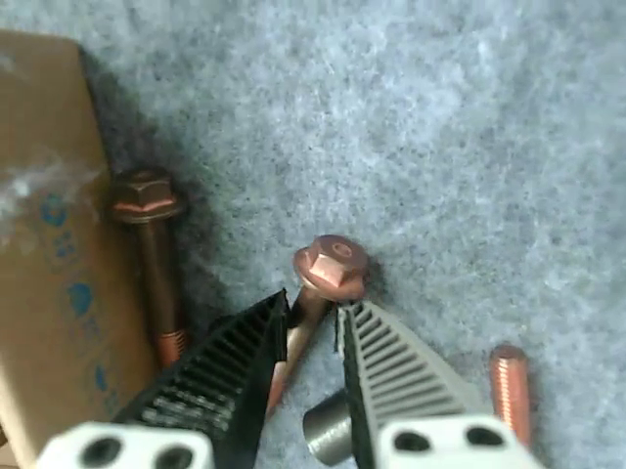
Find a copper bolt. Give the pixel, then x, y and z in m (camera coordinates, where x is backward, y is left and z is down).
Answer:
[333, 267], at (-0.108, -0.005, 0.008)

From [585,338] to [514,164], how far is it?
0.176 feet

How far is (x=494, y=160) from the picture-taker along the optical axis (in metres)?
0.108

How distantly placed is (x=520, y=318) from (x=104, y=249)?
0.115 meters

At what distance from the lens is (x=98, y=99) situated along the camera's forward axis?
120 millimetres

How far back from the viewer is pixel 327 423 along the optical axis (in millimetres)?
131

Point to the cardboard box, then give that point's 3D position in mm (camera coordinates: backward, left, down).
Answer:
[49, 244], at (-100, 60, 2)

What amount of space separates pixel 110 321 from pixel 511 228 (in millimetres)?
108

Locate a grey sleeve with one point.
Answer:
(327, 440)

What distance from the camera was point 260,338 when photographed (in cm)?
10.8

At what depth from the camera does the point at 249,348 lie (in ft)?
0.344

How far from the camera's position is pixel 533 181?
4.24 inches

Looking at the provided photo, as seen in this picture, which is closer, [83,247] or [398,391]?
[398,391]

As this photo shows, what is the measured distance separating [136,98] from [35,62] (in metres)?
0.024

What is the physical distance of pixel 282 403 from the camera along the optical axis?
148 millimetres

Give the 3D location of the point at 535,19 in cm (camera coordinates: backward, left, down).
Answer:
(-9.5, -4.8, -4.6)

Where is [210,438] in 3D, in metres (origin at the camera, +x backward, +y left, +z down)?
(-0.078, 0.018, 0.036)

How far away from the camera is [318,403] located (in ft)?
0.477
